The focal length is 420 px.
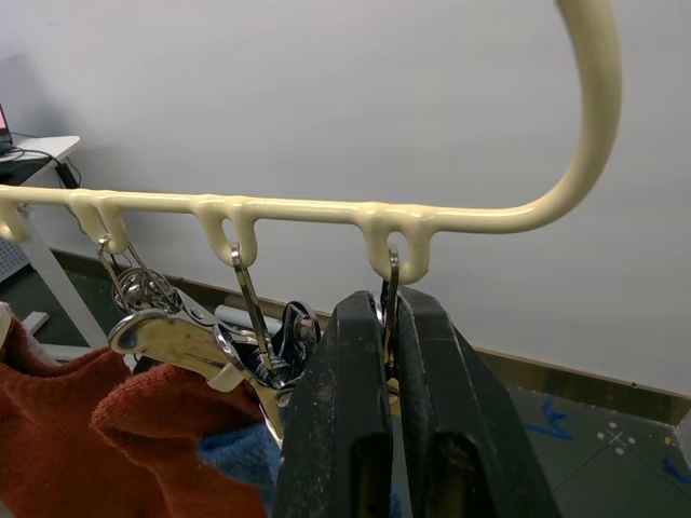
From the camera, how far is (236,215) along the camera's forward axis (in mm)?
98

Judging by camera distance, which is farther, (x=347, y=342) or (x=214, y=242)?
(x=214, y=242)

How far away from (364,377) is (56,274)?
3.658 feet

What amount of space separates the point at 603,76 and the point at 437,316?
0.169 feet

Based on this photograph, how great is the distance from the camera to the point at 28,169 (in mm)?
866

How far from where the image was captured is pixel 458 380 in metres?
0.066

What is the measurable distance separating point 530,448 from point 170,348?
0.084 meters

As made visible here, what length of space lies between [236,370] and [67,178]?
3.274 ft

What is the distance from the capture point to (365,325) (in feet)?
0.262

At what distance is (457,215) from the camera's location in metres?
0.088

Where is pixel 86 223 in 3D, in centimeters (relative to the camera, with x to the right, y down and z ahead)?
(-6.9, -0.8, 10.9)

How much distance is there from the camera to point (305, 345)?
109 millimetres

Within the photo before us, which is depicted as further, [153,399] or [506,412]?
[153,399]

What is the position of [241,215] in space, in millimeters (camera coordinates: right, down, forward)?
(-25, -9, 97)

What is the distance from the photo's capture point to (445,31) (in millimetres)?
650

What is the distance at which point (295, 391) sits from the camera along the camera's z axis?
69mm

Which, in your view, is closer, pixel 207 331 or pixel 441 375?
pixel 441 375

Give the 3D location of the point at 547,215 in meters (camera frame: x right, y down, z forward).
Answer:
(0.038, -0.008, 0.081)

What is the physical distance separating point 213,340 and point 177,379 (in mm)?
19

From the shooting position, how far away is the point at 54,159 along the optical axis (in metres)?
0.884

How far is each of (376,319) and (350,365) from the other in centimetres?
1.5
